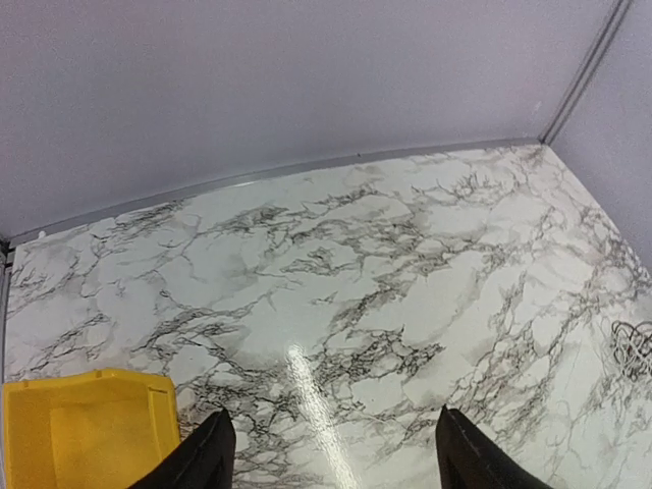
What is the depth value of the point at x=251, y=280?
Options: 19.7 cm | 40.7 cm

40.7 cm

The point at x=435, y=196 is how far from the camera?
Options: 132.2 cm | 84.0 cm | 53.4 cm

53.4 cm

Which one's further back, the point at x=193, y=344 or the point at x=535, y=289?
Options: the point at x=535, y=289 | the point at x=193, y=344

the point at x=535, y=289

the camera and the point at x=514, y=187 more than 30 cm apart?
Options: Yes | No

Yes

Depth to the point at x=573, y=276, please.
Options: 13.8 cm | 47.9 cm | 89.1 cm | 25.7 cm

47.9 cm

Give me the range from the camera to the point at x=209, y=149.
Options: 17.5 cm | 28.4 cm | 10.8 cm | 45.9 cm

45.9 cm

